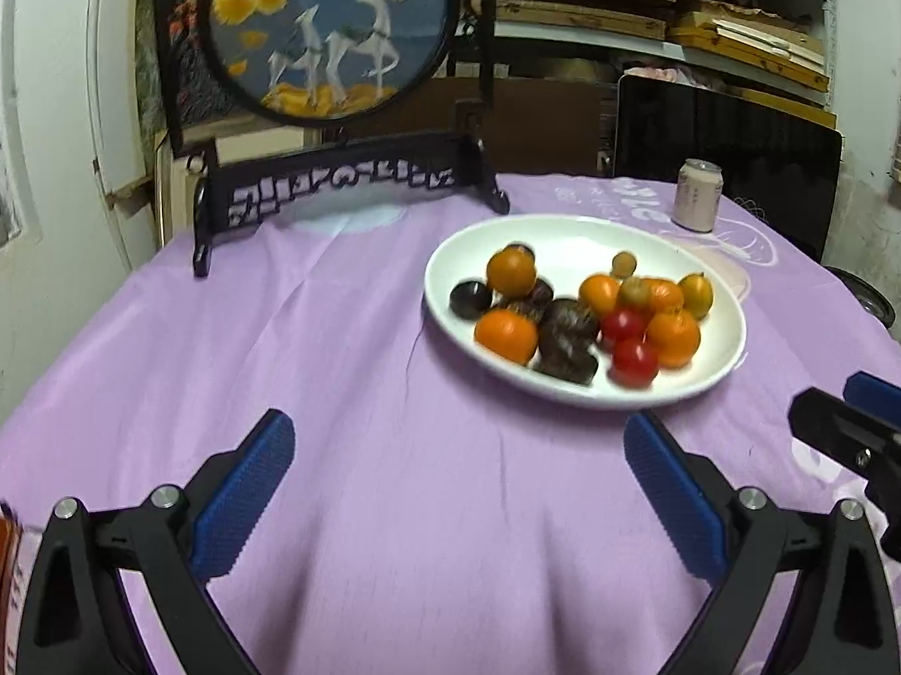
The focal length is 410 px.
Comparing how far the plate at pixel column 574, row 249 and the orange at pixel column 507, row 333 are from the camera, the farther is the plate.
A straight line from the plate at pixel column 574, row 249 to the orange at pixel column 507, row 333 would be 7.9 inches long.
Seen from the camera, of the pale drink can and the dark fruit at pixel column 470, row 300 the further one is the pale drink can.
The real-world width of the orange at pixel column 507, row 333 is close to 1.0 inches.
